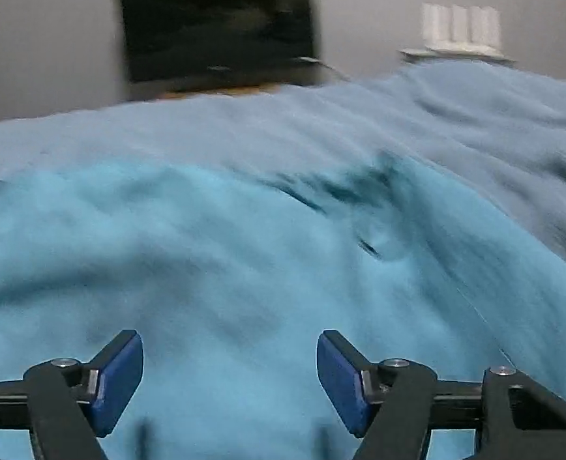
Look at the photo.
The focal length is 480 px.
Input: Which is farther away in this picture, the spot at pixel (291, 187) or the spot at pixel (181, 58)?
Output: It would be the spot at pixel (181, 58).
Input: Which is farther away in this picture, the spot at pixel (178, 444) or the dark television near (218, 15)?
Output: It would be the dark television near (218, 15).
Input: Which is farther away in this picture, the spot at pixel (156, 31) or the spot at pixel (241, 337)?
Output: It would be the spot at pixel (156, 31).
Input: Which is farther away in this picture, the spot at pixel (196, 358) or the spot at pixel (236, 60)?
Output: It would be the spot at pixel (236, 60).
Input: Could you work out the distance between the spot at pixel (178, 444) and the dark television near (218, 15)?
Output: Straight line: 1770 millimeters.
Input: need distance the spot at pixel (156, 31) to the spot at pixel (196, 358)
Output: That's roughly 1780 millimeters.
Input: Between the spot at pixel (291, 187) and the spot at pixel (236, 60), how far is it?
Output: About 1553 millimeters apart.
